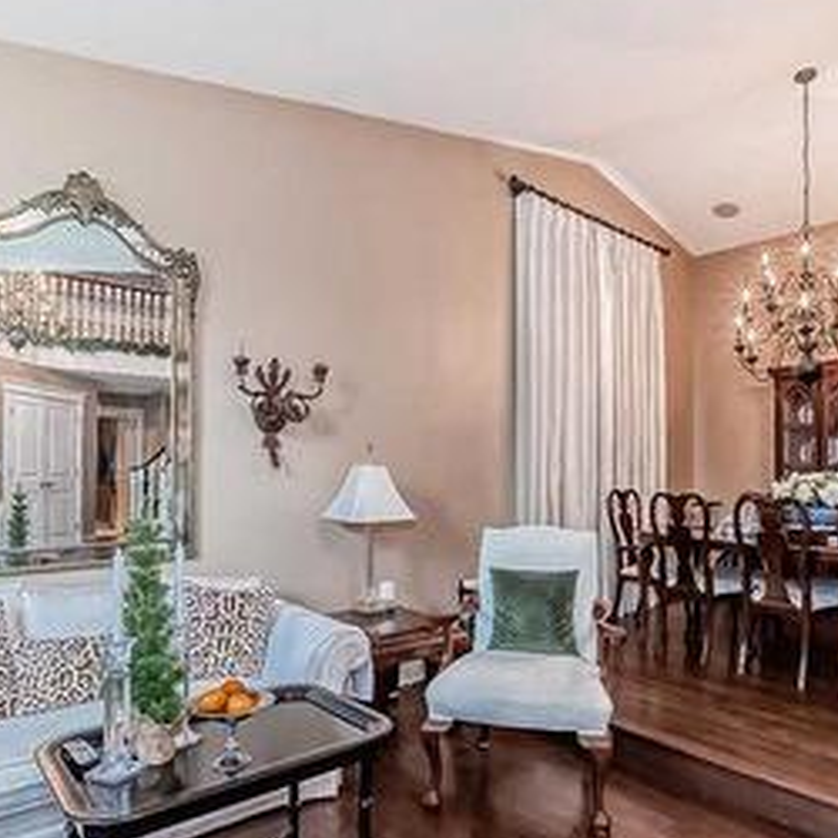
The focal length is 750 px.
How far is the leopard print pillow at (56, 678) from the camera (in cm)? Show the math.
Edge pixels: (18, 673), (103, 673)
Real size ≈ 32.4 cm
Apparent size = 103 - 18 = 85 px
Depth = focal length * real size / apparent size = 750 * 32.4 / 85 = 285.9 cm
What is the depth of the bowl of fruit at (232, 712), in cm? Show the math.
Edge pixels: (230, 677), (230, 773)
Real size ≈ 27.2 cm
Apparent size = 773 - 677 = 96 px
Depth = focal length * real size / apparent size = 750 * 27.2 / 96 = 212.5 cm
